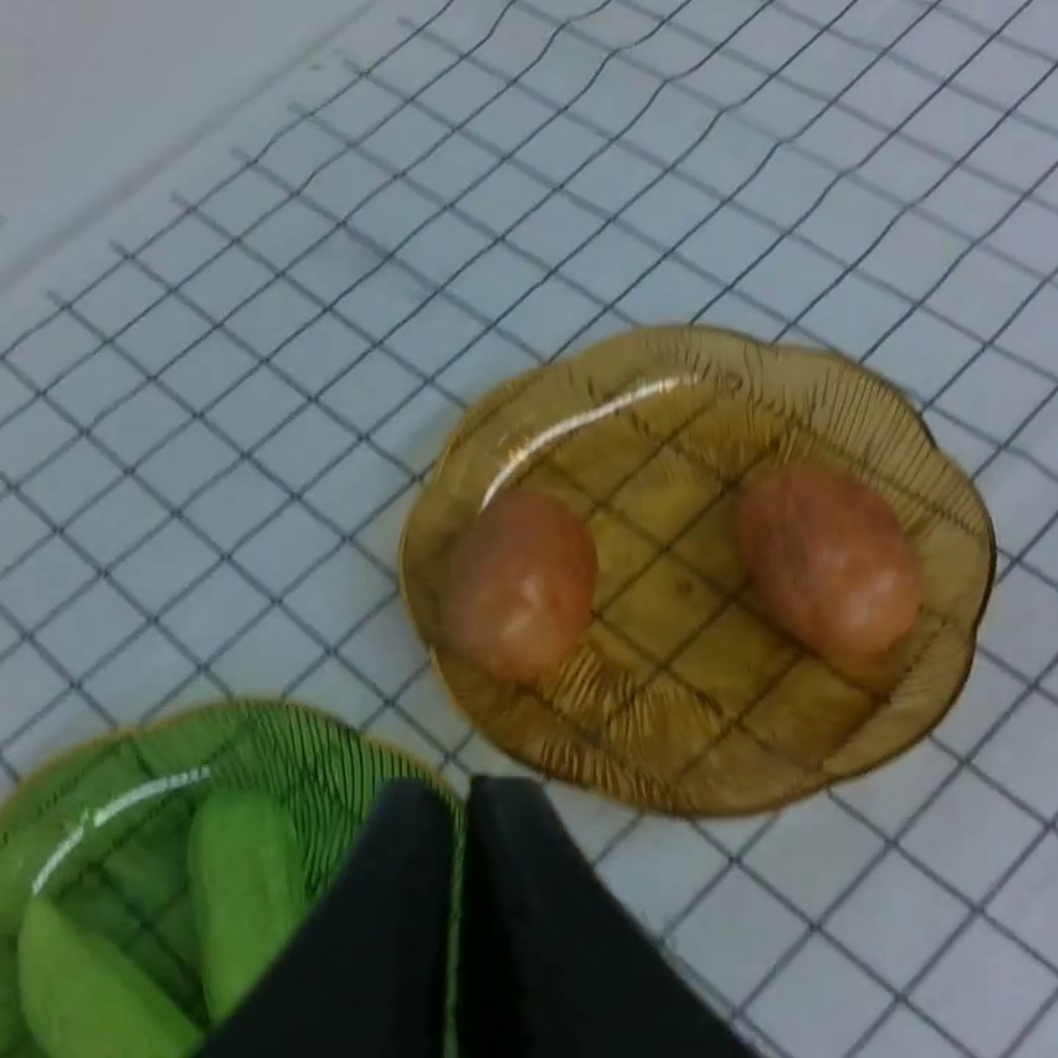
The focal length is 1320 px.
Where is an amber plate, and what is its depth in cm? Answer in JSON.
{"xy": [694, 717], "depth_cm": 57.7}
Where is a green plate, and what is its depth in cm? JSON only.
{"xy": [87, 832], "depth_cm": 56.1}
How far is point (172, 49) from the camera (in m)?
0.75
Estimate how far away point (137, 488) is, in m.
0.69
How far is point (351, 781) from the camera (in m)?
0.56
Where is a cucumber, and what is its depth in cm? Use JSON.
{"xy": [100, 1011], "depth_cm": 50.3}
